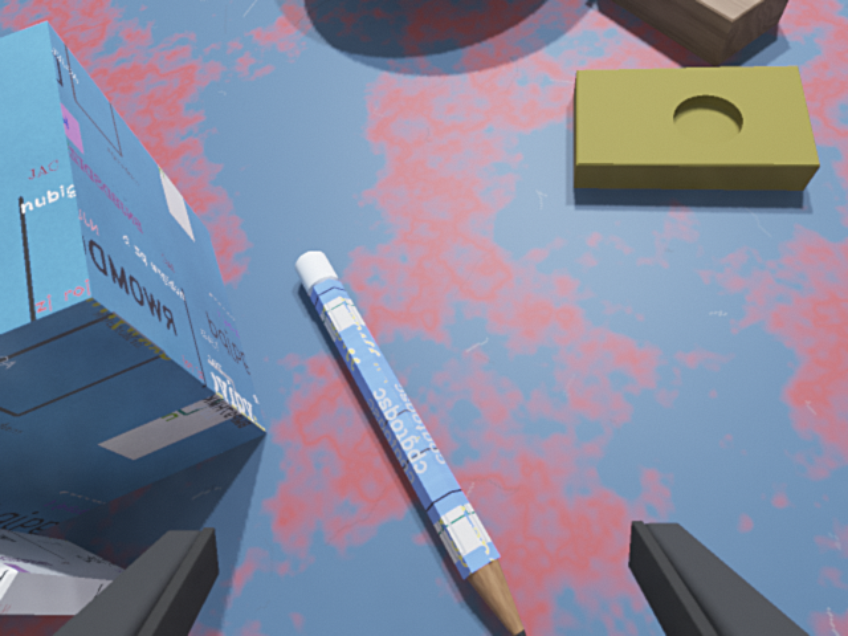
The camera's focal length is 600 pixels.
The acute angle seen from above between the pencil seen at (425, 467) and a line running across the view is 61°.
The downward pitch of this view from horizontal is 63°.
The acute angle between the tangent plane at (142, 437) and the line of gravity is 0°.
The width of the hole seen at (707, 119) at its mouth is 2.1 cm.
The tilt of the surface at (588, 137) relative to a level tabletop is 0°.
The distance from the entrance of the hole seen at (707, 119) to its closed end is 0.4 cm.
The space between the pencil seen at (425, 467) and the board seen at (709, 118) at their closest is 8.2 cm.
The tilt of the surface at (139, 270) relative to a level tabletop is 90°.
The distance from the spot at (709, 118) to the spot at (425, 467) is 14.4 cm.
